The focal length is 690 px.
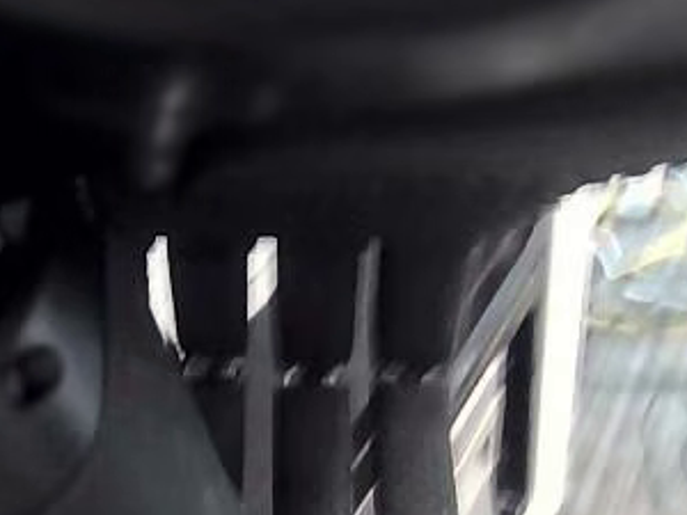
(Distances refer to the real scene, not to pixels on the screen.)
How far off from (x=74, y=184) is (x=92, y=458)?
0.077 ft

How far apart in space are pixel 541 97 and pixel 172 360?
0.039 m

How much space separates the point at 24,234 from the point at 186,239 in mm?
21

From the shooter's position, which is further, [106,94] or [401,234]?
[401,234]

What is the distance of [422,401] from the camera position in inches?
4.97

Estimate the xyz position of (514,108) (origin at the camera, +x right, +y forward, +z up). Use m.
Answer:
(0.012, 0.056, 0.011)

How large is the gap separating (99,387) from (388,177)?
3.0cm

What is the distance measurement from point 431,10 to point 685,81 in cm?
2.1

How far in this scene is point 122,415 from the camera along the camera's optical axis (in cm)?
5.7

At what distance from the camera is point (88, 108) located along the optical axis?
5.0cm

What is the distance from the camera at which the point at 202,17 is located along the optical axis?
4.7cm

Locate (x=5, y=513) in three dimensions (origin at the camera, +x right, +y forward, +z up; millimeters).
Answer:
(-28, 53, -21)

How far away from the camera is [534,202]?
0.224 ft

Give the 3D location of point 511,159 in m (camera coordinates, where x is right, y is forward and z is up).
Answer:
(0.013, 0.061, 0.008)

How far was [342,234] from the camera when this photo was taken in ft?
0.253

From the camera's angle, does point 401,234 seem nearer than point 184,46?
No

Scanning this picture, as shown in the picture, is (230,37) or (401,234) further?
(401,234)

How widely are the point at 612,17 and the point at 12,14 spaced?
40mm

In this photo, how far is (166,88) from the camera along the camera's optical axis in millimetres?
50

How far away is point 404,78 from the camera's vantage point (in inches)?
2.06

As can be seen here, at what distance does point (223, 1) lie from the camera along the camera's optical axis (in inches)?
1.85
